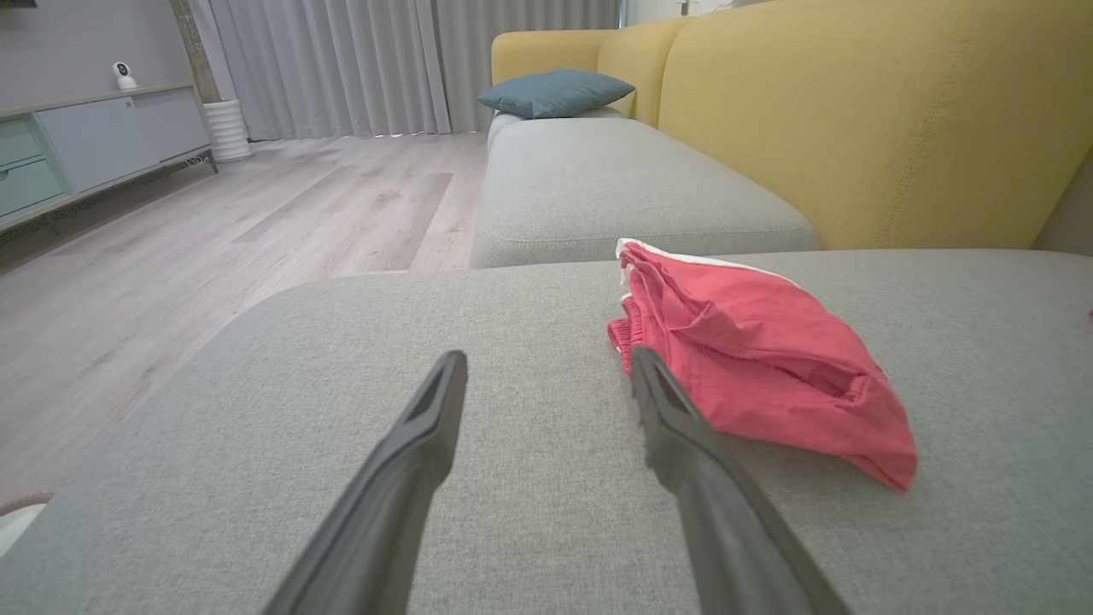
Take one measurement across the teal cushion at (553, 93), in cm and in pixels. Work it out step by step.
Actual span ≈ 64.5 cm
Edge pixels: (478, 97), (632, 90)
Apparent span = √((632 - 478)² + (97 - 90)²) = 154 px
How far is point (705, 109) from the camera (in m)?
1.131
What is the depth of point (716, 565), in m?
0.062
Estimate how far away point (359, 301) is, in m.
0.406
